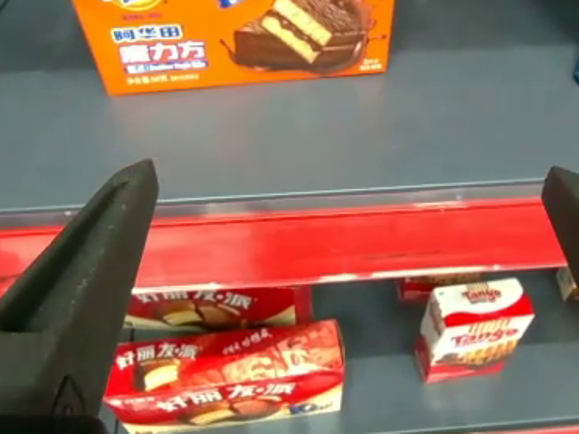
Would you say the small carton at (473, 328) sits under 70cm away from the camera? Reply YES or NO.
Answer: YES.
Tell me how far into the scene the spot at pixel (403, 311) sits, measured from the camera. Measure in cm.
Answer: 67.1cm.
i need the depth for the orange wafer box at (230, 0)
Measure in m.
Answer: 0.277m.
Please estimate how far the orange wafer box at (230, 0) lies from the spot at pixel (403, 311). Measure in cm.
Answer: 49.8cm.
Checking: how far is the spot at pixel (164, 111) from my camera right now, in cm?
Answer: 30.8cm.
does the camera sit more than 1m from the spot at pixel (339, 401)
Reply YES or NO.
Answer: NO.
